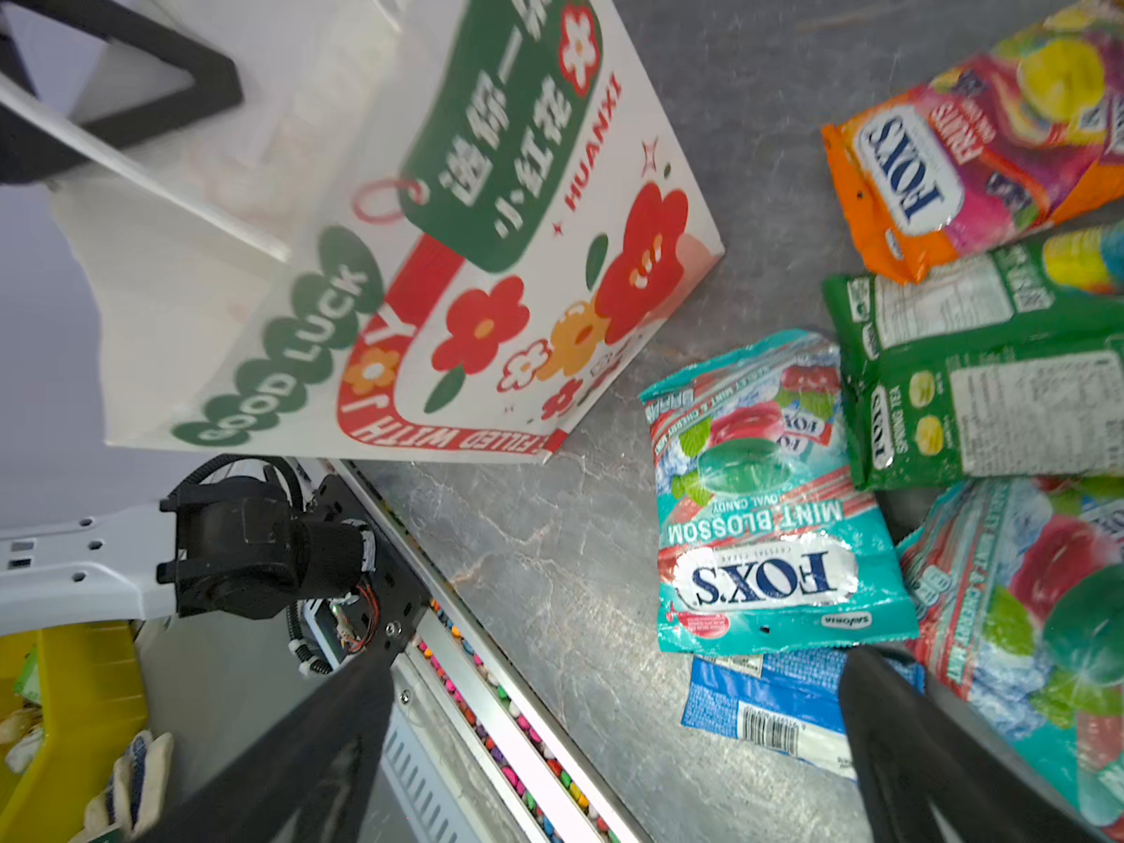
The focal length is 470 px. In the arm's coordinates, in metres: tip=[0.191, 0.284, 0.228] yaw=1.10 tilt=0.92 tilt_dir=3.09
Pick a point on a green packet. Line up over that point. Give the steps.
Green packet: at (1054, 358)
Going straight down, the gripper lands at: (778, 617)
Offset right in the picture ≈ 0.136 m
Offset up in the picture ≈ 0.104 m
Picture right, in the arm's axes = (cos(yaw), sin(yaw)) = (cos(1.10), sin(1.10)) = (0.454, 0.891)
Picture up, in the arm's axes = (-sin(yaw), cos(yaw)) = (-0.891, 0.454)
Move = offset right × picture right + offset up × picture up = 0.136 × (0.454, 0.891) + 0.104 × (-0.891, 0.454) = (-0.031, 0.168) m
New position = tip + move = (0.191, 0.284) + (-0.031, 0.168) = (0.160, 0.452) m
Distance to move = √((-0.031)² + 0.168²) = 0.171 m
Lined up before moving (within 0.02 m)? 0.171 ≥ 0.02, so no
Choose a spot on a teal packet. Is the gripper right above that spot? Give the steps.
Teal packet: at (778, 557)
Going straight down, the gripper lands at: (778, 617)
Offset right in the picture ≈ 0.003 m
Offset up in the picture ≈ 0.029 m
Picture right, in the arm's axes = (cos(yaw), sin(yaw)) = (cos(1.10), sin(1.10)) = (0.454, 0.891)
Picture up, in the arm's axes = (-sin(yaw), cos(yaw)) = (-0.891, 0.454)
Move = offset right × picture right + offset up × picture up = 0.003 × (0.454, 0.891) + 0.029 × (-0.891, 0.454) = (-0.024, 0.016) m
New position = tip + move = (0.191, 0.284) + (-0.024, 0.016) = (0.167, 0.300) m
Distance to move = √((-0.024)² + 0.016²) = 0.029 m
Lined up (within 0.02 m)? 0.029 ≥ 0.02, so no
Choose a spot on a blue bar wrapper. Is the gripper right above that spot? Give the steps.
Blue bar wrapper: at (763, 700)
Going straight down, the gripper lands at: (778, 617)
Offset right in the picture ≈ -0.014 m
Offset up in the picture ≈ -0.039 m
Picture right, in the arm's axes = (cos(yaw), sin(yaw)) = (cos(1.10), sin(1.10)) = (0.454, 0.891)
Picture up, in the arm's axes = (-sin(yaw), cos(yaw)) = (-0.891, 0.454)
Move = offset right × picture right + offset up × picture up = -0.014 × (0.454, 0.891) + (-0.039) × (-0.891, 0.454) = (0.028, -0.030) m
New position = tip + move = (0.191, 0.284) + (0.028, -0.030) = (0.219, 0.254) m
Distance to move = √(0.028² + (-0.030)²) = 0.041 m
Lined up (within 0.02 m)? 0.041 ≥ 0.02, so no
